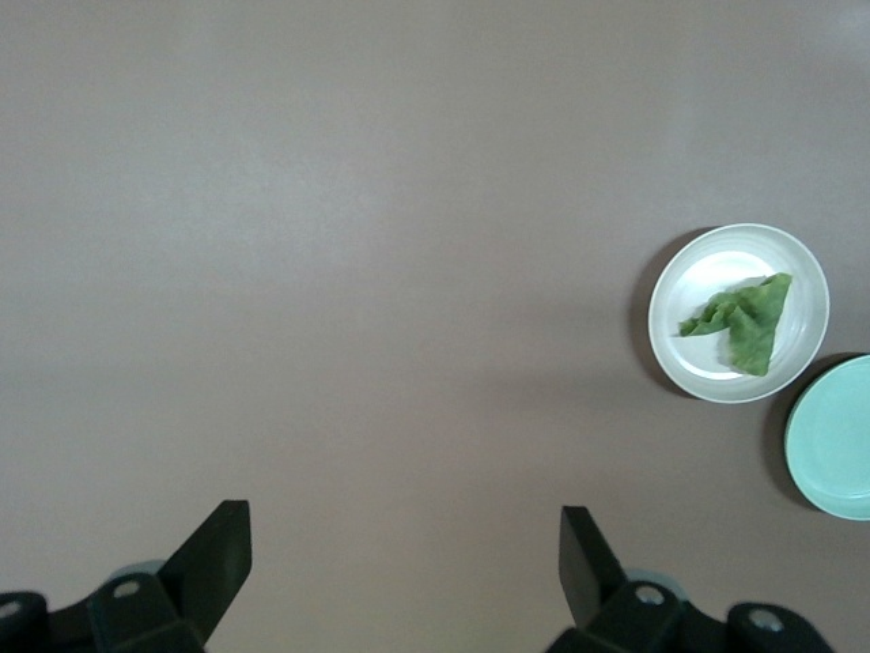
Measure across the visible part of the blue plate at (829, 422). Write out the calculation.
Actual size ≈ 16.5 cm
Opposite edges: (827, 373), (827, 510)
Size in the image = 510 - 373 = 137 px
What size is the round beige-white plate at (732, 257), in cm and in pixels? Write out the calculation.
Actual size ≈ 19.9 cm
Opposite edges: (649, 312), (828, 312)
Size in the image = 828 - 649 = 179 px
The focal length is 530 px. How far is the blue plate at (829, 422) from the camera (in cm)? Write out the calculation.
Depth = focal length * actual size / size in the image = 530 * 16.5 / 137 = 63.8 cm
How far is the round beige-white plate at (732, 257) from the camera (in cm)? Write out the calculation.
Depth = focal length * actual size / size in the image = 530 * 19.9 / 179 = 58.9 cm
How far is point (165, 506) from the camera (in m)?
0.625
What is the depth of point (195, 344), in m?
0.597
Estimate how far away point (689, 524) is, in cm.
63.2
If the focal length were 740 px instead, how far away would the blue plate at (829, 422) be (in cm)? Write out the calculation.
Depth = focal length * actual size / size in the image = 740 * 16.5 / 137 = 89.1 cm
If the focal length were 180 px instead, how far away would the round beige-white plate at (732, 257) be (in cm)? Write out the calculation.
Depth = focal length * actual size / size in the image = 180 * 19.9 / 179 = 20.0 cm
